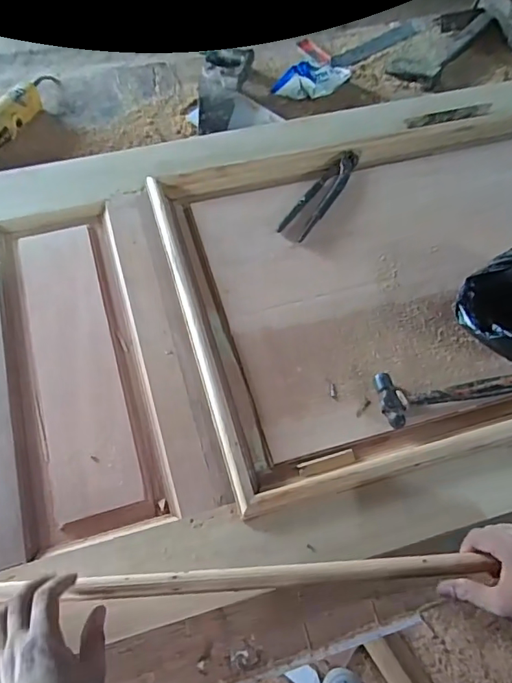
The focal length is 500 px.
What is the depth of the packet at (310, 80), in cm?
108.7
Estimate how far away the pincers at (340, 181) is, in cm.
84.5
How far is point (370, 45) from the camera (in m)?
1.167
